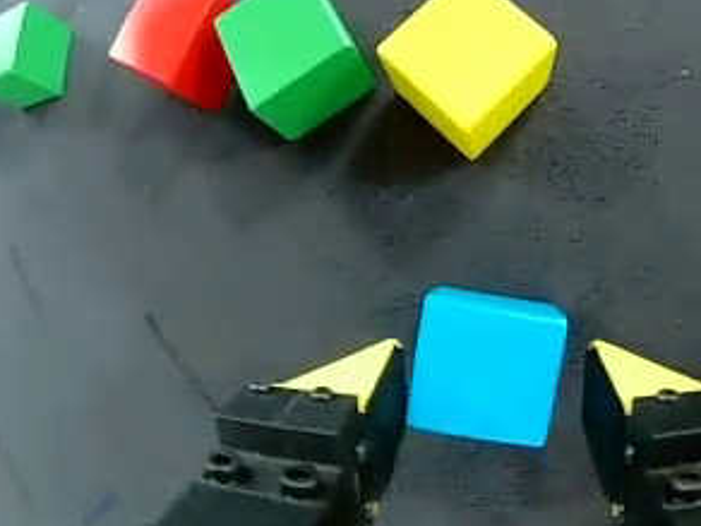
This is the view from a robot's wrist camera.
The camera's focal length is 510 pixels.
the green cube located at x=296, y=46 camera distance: 114mm
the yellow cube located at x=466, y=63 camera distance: 103mm
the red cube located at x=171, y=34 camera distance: 126mm
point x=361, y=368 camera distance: 106mm
